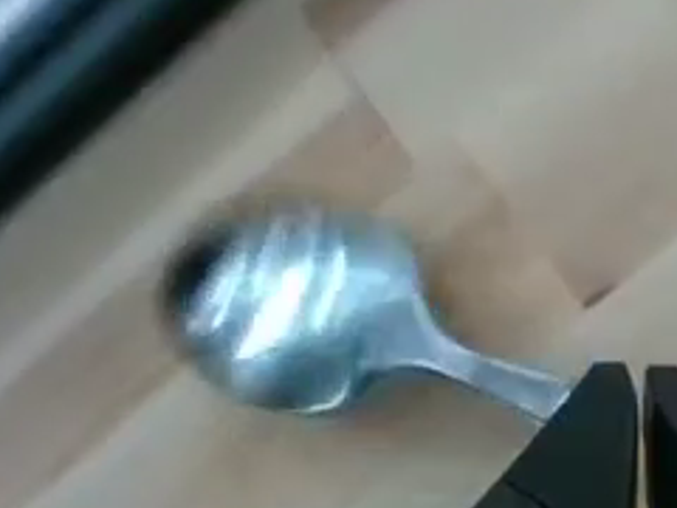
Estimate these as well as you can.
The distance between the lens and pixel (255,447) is 196 mm.
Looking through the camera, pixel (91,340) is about 213 mm away.
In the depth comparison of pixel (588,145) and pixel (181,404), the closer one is pixel (588,145).
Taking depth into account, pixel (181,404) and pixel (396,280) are 56 mm apart.
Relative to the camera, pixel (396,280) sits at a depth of 177 mm.
